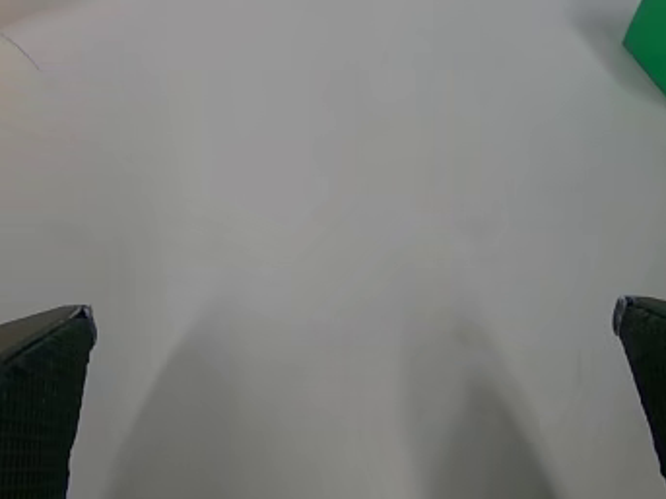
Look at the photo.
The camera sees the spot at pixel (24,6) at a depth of 19.5 cm.
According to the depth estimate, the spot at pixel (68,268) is 13.6 cm from the camera.
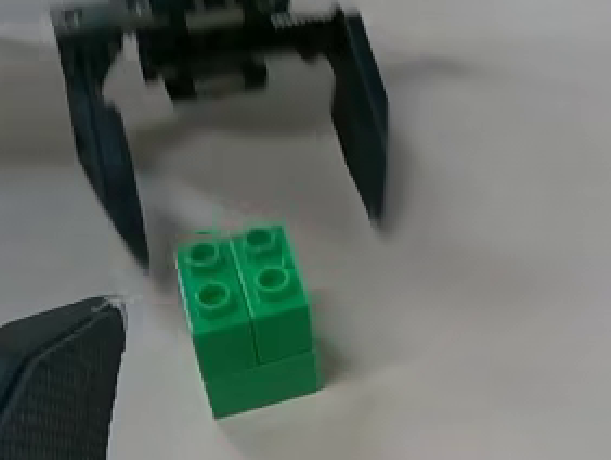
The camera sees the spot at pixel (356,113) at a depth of 27.6 cm.
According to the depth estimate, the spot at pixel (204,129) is 31.9 cm from the camera.
